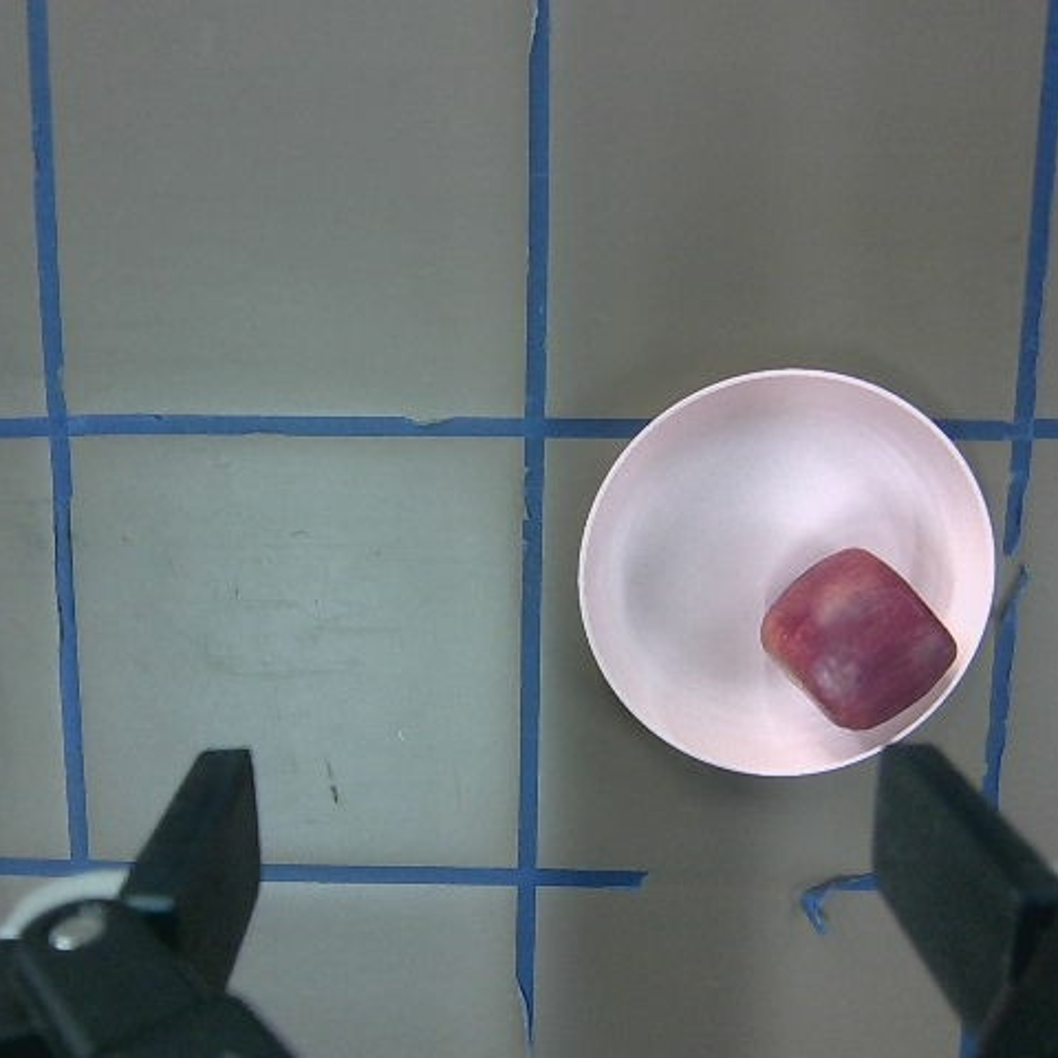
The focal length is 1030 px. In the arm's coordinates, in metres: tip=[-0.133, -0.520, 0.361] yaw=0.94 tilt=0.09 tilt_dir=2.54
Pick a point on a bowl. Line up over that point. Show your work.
Bowl: pixel (772, 472)
Where the gripper would land: (531, 518)
Offset right in the image ≈ 0.119 m
Offset up in the image ≈ 0.022 m
Image right, in the arm's axes = (cos(yaw), sin(yaw)) = (cos(0.94), sin(0.94)) = (0.590, 0.808)
Image up, in the arm's axes = (-sin(yaw), cos(yaw)) = (-0.808, 0.590)
Move = offset right × image right + offset up × image up = 0.119 × (0.590, 0.808) + 0.022 × (-0.808, 0.590) = (0.052, 0.109) m
Target = tip + move = (-0.133, -0.520) + (0.052, 0.109) = (-0.081, -0.411) m
Distance to move = √(0.052² + 0.109²) = 0.121 m
Lined up to begin with (within 0.02 m)? 0.121 ≥ 0.02, so no
